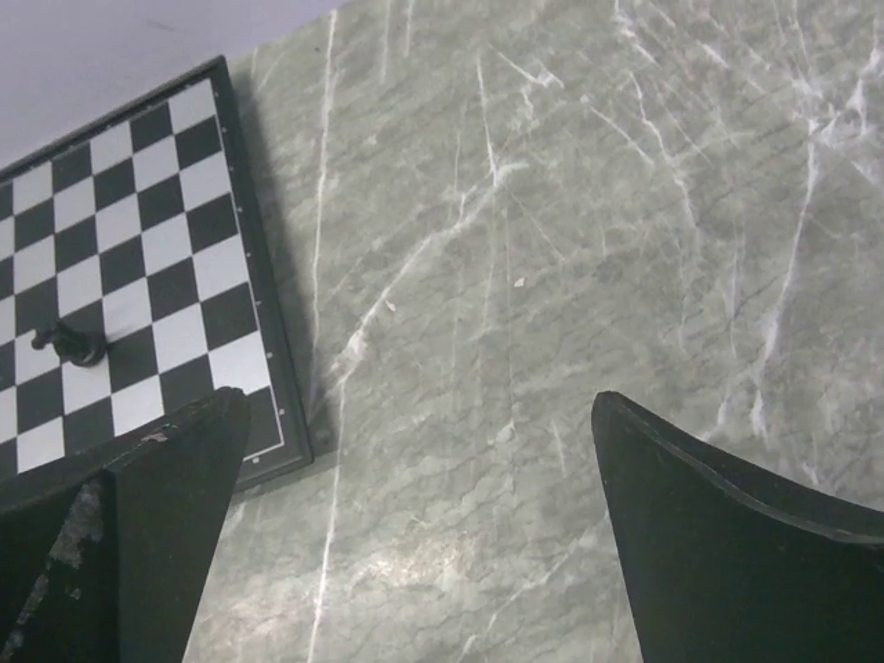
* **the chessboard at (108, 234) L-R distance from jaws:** Left 22.6 centimetres
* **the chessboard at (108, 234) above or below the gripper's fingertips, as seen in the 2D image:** Above
